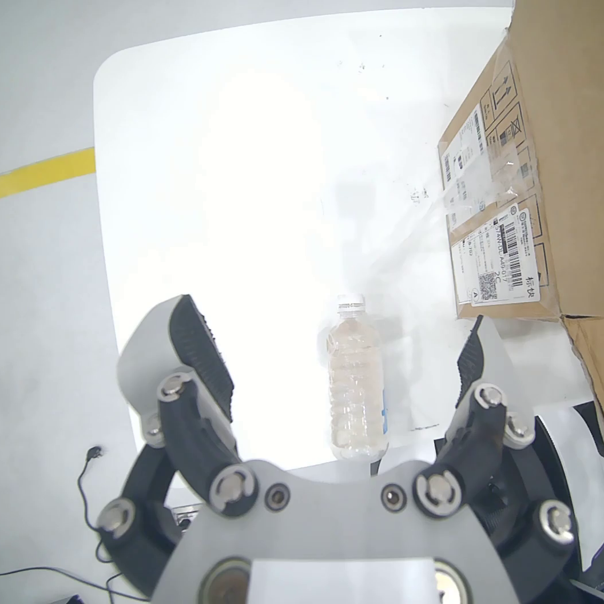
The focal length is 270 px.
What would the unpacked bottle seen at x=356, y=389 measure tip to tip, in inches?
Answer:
6.6
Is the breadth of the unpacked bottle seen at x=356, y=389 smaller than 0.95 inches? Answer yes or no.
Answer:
no
